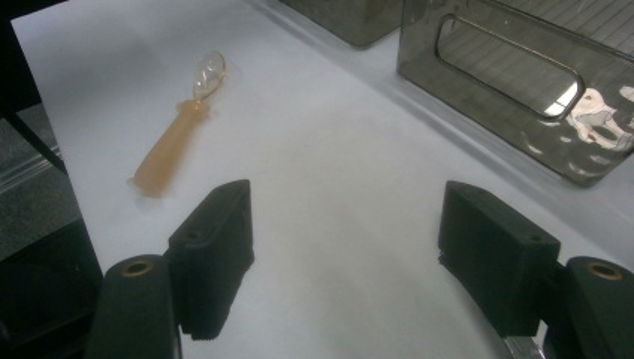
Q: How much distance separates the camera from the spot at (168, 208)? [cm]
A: 20.5 centimetres or so.
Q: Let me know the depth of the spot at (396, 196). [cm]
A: Looks like 19.4 centimetres.
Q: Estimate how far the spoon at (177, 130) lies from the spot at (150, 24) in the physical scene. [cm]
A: 17.0 centimetres or so.
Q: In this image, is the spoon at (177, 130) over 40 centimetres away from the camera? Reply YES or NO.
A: NO
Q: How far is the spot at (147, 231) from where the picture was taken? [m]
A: Approximately 0.197 metres.
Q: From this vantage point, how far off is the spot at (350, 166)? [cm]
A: Around 20.9 centimetres.
